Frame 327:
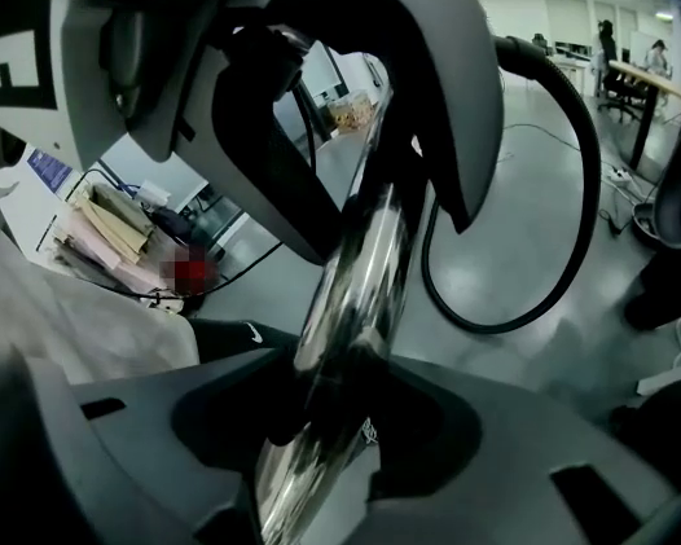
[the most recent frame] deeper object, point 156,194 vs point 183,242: Point 183,242.
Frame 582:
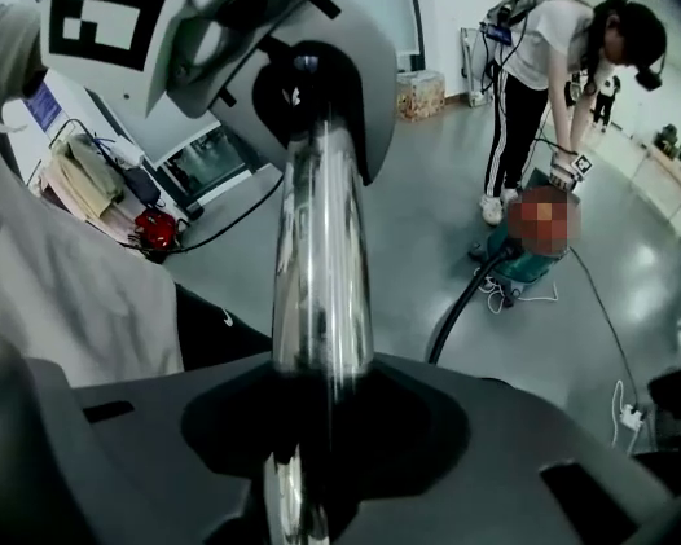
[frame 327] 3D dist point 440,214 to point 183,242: 2.08 m.
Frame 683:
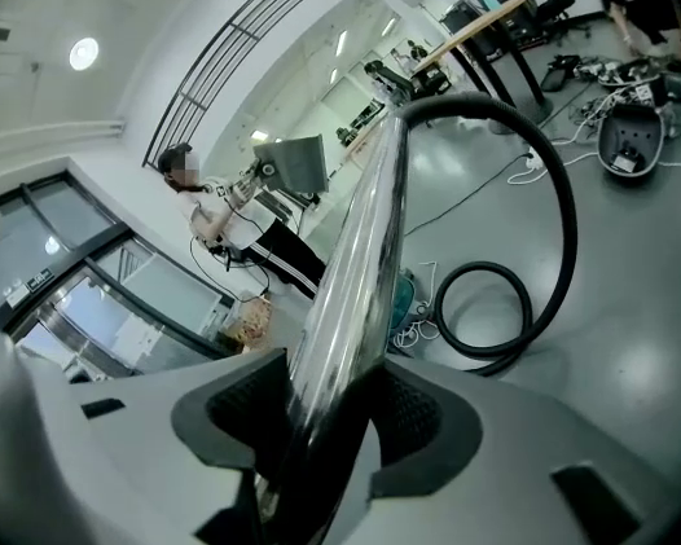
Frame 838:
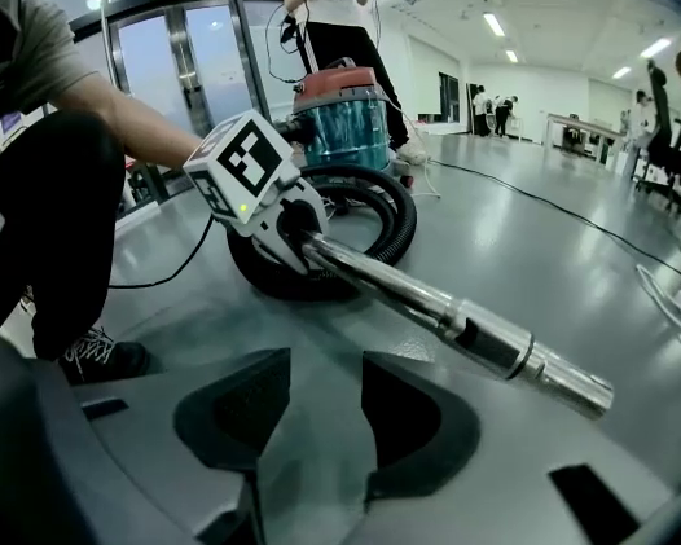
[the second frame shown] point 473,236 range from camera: 1.03 m.
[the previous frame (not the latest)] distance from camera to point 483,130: 1.21 m.
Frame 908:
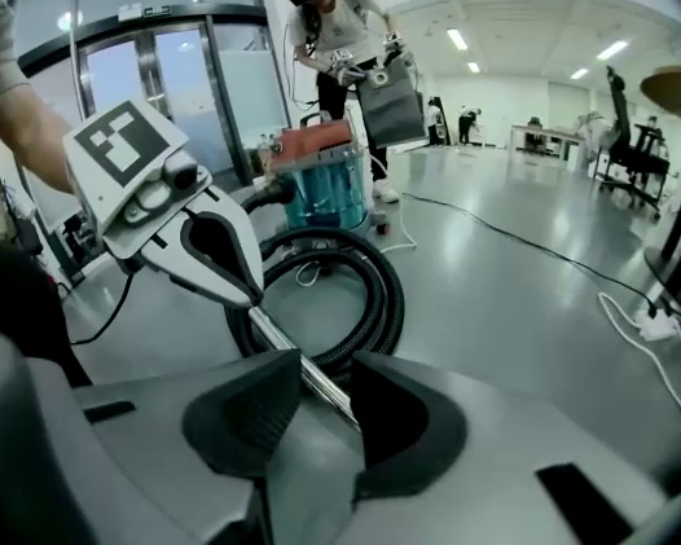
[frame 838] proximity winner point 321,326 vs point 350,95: Point 321,326.
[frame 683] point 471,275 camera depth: 0.84 m.
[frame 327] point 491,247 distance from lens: 0.89 m.
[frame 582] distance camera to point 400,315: 0.92 m.
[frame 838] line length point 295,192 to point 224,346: 0.28 m.
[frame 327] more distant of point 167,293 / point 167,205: Point 167,205.
